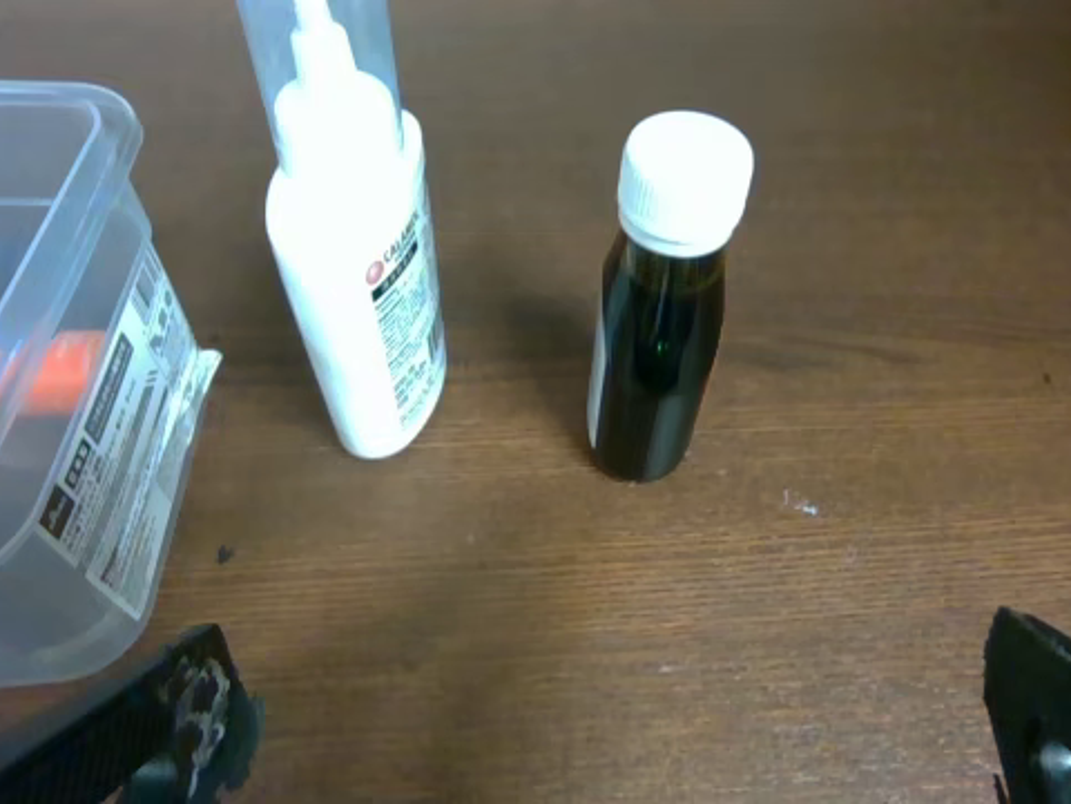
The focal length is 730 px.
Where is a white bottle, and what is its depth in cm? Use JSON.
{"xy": [346, 204], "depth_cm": 16.7}
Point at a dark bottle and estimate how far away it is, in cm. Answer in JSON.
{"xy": [688, 159], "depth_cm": 16.4}
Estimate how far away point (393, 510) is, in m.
0.229
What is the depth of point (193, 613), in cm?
20.5
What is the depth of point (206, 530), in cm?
22.1
